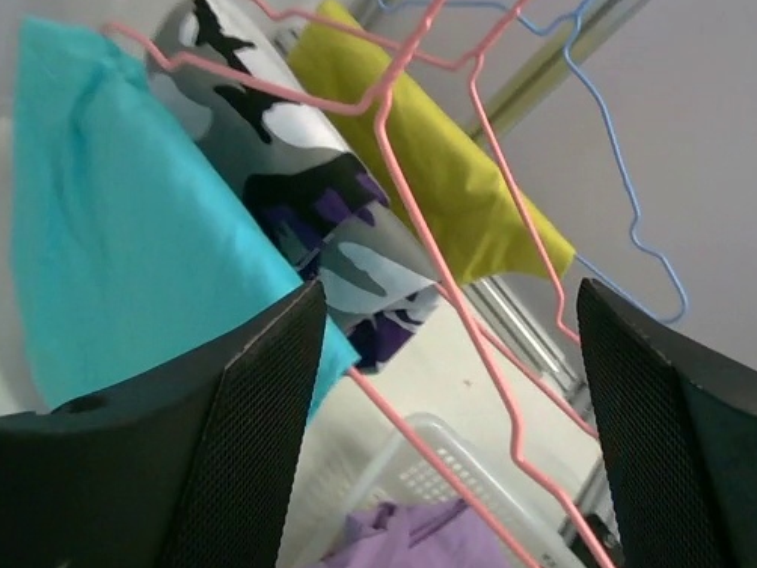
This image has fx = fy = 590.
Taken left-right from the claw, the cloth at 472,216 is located 1.6cm to the right.
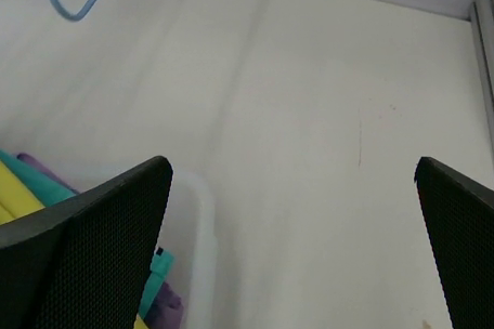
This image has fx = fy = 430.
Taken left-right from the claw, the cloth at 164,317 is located 10.2cm to the left.
